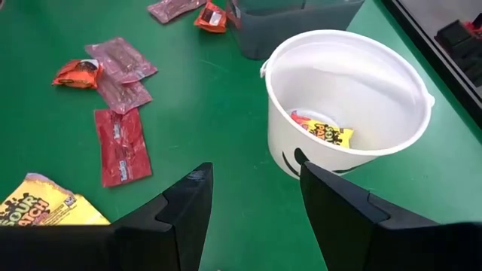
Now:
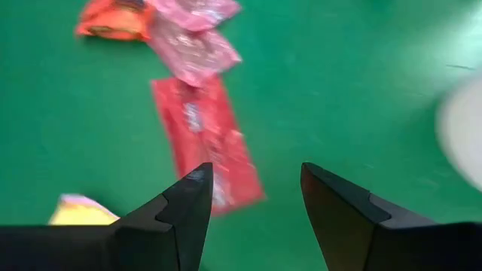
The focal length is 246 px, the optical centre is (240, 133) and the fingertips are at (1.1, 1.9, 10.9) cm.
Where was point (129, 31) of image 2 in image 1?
[85, 82]
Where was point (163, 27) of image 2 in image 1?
[107, 80]
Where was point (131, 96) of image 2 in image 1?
[81, 119]
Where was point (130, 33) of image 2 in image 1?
[85, 84]
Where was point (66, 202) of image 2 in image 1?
[30, 179]
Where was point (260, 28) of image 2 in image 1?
[168, 82]
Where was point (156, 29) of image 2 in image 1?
[102, 82]
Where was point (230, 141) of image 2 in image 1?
[136, 145]
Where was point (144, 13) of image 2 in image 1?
[95, 72]
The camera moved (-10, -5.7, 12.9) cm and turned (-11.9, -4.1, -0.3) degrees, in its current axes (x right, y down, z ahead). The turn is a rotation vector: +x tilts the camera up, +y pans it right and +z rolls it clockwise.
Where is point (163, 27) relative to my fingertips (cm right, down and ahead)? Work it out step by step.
In image 1: (107, 80)
Lens distortion: small
Corrected for the turn = (107, 80) rotated by (11.9, 4.1, 0.3) degrees = (121, 26)
Disparity in x = 121 − 163 = -42 px
Pixels from centre = 121 − 240 = -119 px
Depth = (focal length × move right − pixels from centre × move ahead) / disparity = (246 × (-10) − (-119) × 12.9) / (-42) = (-2460 − (-1535.1)) / (-42) = -924.9 / (-42) = 22.0 cm
Right of the camera ≈ -7.0 cm
Down from the camera ≈ -9.6 cm
From the fingertips = (right, down, depth) − fingertips = (-7.0, -9.6, 22.0) − (1.1, 1.9, 10.9) = (-8.1, -11.5, 11.1) cm
Between the fingers? no
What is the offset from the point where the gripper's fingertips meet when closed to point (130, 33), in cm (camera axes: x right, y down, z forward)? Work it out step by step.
In image 1: (85, 84)
Lens distortion: small, but there's too little parallax to triangulate reliably
Depth ≈ 20.0 cm
Right of the camera ≈ -9.0 cm
Down from the camera ≈ -8.3 cm
From the fingertips = (right, down, depth) − fingertips = (-9.0, -8.3, 20.0) − (1.1, 1.9, 10.9) = (-10.1, -10.2, 9.1) cm
Between the fingers? no
